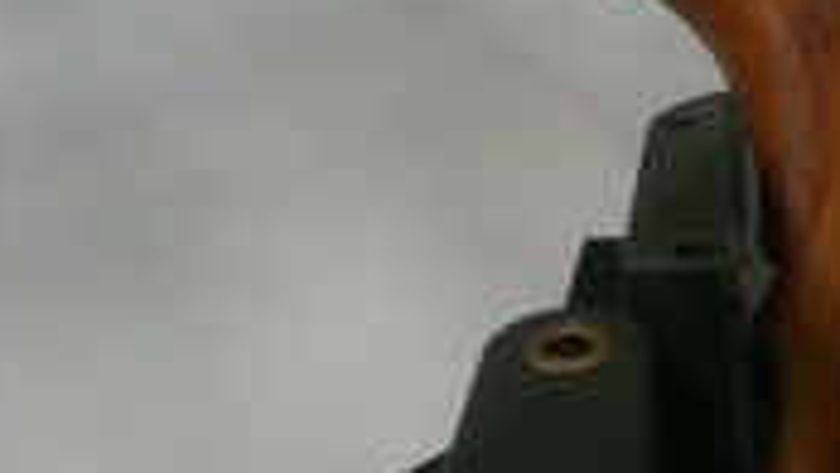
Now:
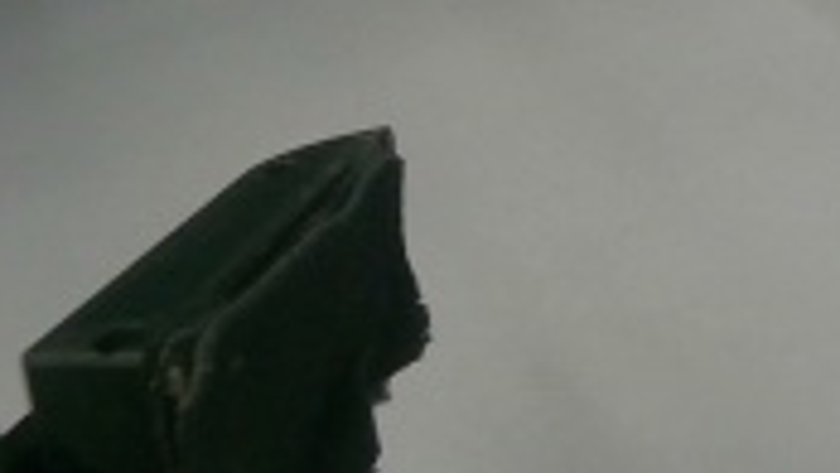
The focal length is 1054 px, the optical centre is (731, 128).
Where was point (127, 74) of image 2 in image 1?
[146, 255]
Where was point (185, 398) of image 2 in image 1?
on the gripper
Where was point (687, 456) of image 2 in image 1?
out of view
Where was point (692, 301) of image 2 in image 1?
hidden
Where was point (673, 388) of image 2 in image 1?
out of view
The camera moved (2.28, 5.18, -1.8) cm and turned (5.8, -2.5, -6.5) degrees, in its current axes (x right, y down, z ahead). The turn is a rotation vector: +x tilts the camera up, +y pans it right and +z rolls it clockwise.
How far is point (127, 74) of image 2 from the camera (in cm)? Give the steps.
In image 1: (146, 255)
Lens distortion: small
With the camera's turn undone = (146, 255) rotated by (-5.8, 2.5, 6.5) degrees = (181, 296)
Parallax in y = 296 - 74 = 222 px
Pixels from centre = 296 - 128 = 168 px
Depth = (focal length · move down - pixels from centre · move ahead) / parallax = (1054 · 5.18 - 168 · (-1.8)) / 222 = (5459.72 - (-302.4)) / 222 = 5762.12 / 222 = 26.0 cm
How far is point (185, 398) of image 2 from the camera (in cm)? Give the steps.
In image 1: it moves with the camera, so can't triangulate
Estimated depth ≈ 6.2 cm
